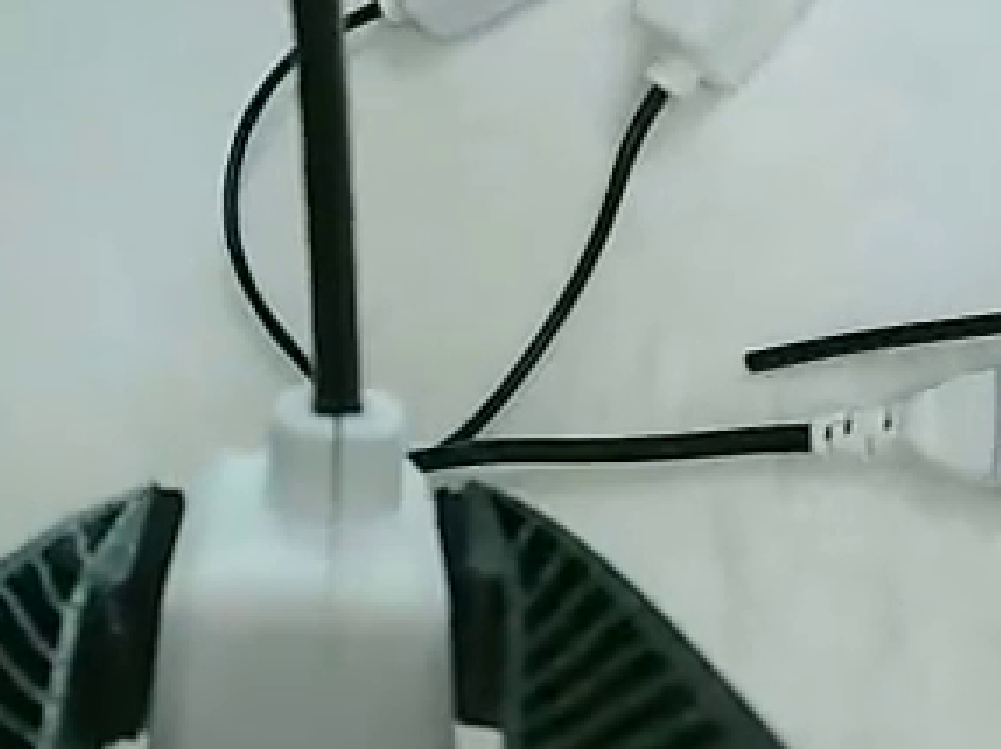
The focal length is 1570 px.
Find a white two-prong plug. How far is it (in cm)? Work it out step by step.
Pixel: (978, 428)
Edges: (964, 482), (985, 369)
Span in pixels = sqrt((985 - 964)^2 + (482 - 369)^2) = 115 px
Actual span: about 2.2 cm
Depth = focal length * actual span / span in pixels = 1570 * 2.2 / 115 = 30.0 cm
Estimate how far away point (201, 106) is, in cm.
44.0
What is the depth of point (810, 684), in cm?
28.9
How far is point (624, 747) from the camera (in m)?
0.10
